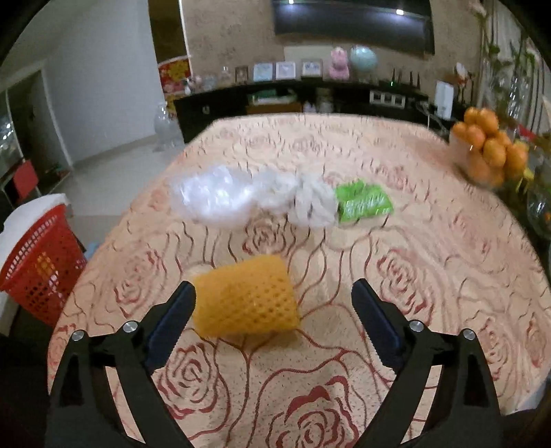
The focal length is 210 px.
1.7 m: is pixel 276,72 farther than that from the camera? Return JSON. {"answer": false}
Between pixel 253,60 and the rose-patterned tablecloth at 430,262, what's closest to the camera? Return JSON. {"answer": "rose-patterned tablecloth at 430,262"}
How far off is the green wrapper at 365,203 from whoever took this picture? (Unit: metres) Return JSON. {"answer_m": 0.205}
Please tell me whether pixel 144,102 or pixel 442,123 is farther from the camera. Return JSON. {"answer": "pixel 144,102"}
